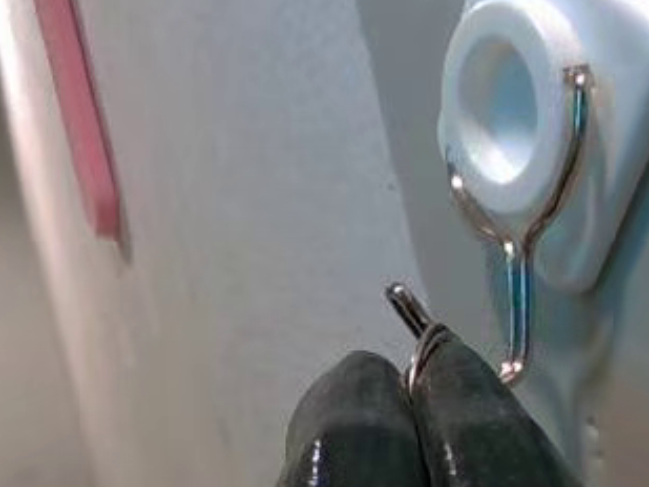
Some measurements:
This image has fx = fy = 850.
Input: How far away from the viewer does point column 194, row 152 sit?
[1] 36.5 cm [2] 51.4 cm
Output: 1
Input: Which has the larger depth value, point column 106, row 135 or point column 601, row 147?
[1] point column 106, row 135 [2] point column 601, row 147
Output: 1
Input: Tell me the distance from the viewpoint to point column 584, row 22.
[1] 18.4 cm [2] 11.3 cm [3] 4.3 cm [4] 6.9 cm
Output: 2
